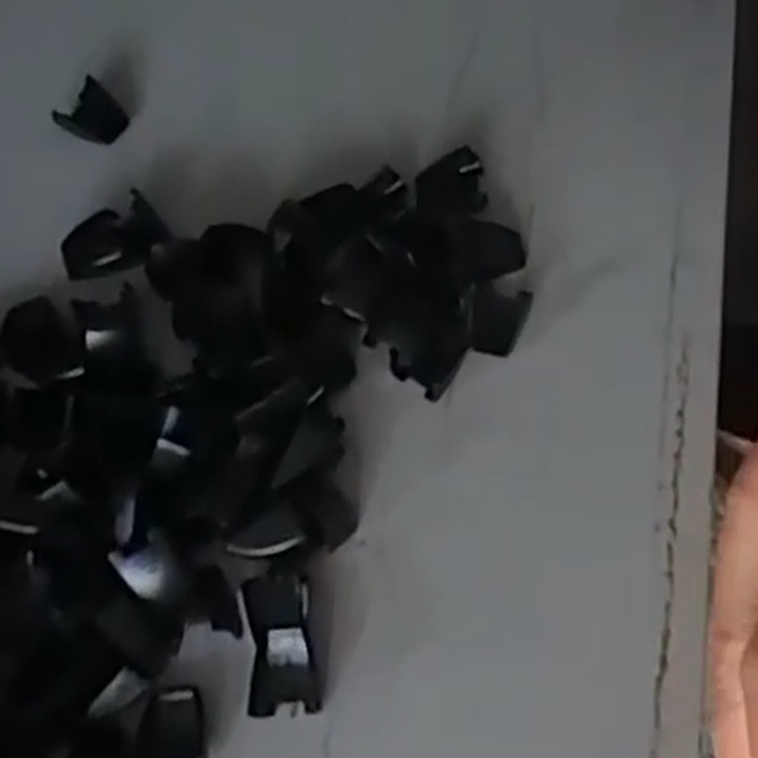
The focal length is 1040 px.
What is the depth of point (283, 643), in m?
0.276
